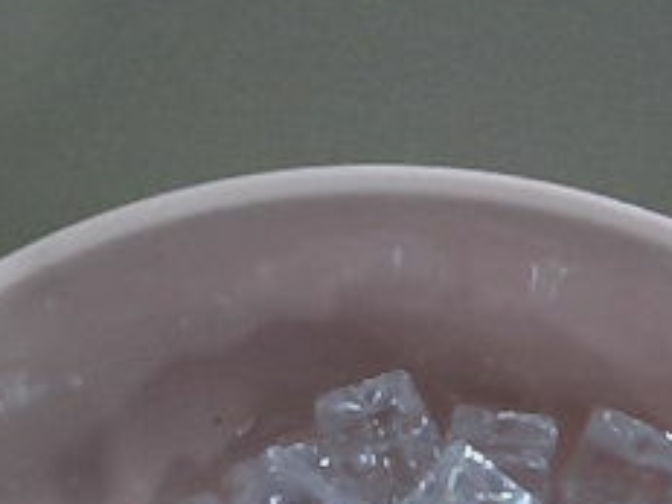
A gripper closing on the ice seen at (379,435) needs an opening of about 2cm.
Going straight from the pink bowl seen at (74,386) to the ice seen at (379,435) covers 5cm.
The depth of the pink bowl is 22cm.
